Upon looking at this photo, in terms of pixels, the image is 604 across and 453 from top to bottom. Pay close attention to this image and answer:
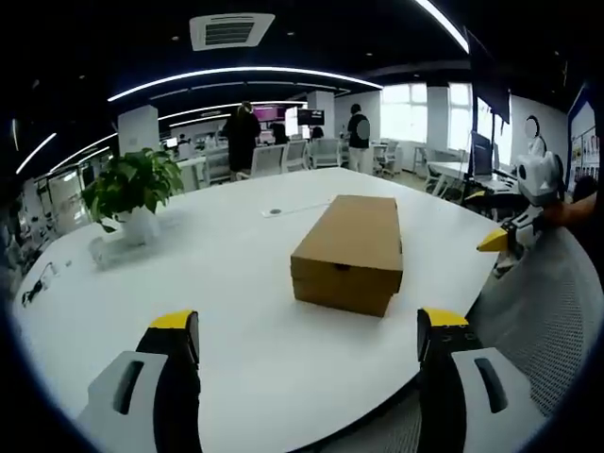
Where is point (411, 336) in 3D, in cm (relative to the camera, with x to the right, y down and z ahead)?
(14.9, 16.4, 23.1)

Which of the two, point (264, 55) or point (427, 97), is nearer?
point (264, 55)

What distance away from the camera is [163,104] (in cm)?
384.5

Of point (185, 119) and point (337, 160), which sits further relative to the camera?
point (185, 119)

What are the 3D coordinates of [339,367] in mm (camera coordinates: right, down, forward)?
(38, 181, 204)

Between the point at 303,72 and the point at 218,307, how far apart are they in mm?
5184

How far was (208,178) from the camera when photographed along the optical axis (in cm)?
287.0

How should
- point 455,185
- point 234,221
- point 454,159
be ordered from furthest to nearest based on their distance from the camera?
point 454,159 > point 455,185 > point 234,221

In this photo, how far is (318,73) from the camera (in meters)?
3.92

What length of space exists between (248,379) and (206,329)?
0.11m

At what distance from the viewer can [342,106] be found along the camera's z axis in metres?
6.29

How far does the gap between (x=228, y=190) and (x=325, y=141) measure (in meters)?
2.82

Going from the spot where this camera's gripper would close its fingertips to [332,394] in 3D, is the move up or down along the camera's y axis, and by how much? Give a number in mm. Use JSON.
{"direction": "down", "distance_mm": 149}

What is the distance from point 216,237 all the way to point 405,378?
53.7 cm

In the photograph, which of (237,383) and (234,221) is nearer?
(237,383)

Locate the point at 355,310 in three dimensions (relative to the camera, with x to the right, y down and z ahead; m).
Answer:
(0.072, 0.134, 0.285)

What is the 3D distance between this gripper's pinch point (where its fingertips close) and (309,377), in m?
0.15

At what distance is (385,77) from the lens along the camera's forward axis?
4.21 metres

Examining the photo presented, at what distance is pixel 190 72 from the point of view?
8.311 ft

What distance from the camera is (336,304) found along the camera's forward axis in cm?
29.1

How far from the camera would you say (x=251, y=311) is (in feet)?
0.96

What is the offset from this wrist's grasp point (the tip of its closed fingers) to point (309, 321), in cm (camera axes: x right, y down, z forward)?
(0.2, 9.6, 15.3)

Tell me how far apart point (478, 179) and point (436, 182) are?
1.63 metres

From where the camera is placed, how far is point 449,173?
1771mm

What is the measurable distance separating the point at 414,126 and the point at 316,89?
11.380 feet

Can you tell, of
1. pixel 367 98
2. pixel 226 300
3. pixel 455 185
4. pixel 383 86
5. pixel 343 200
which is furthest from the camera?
pixel 367 98

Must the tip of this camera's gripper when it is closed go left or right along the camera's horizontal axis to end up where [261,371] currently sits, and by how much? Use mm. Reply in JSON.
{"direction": "left", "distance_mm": 58}
